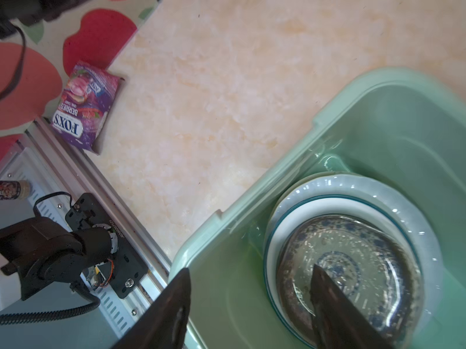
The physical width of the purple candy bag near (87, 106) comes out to 10 cm.
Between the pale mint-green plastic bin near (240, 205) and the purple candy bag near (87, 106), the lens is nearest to the pale mint-green plastic bin.
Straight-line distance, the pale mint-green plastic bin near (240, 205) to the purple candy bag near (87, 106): 41 cm.
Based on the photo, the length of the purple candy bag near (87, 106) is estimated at 15 cm.
